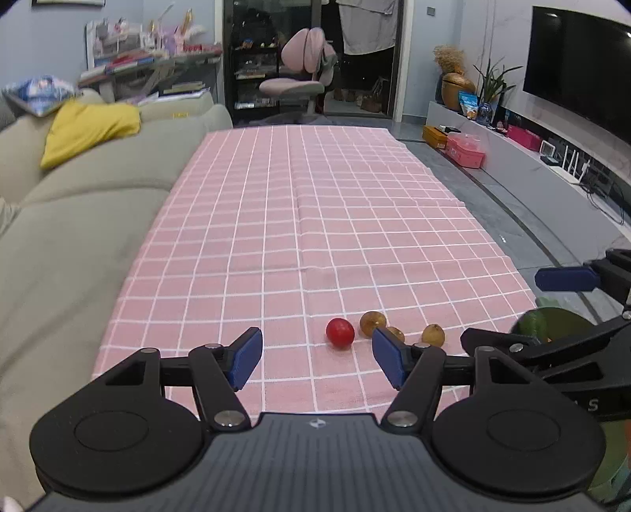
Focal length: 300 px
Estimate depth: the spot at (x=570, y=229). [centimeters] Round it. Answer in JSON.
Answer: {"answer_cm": 113}
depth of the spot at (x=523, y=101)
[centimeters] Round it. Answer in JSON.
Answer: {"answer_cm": 150}
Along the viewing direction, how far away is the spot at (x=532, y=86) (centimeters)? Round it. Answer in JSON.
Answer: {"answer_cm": 127}
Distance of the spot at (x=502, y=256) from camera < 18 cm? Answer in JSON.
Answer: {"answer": false}
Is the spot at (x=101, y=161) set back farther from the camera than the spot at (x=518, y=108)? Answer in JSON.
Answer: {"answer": false}
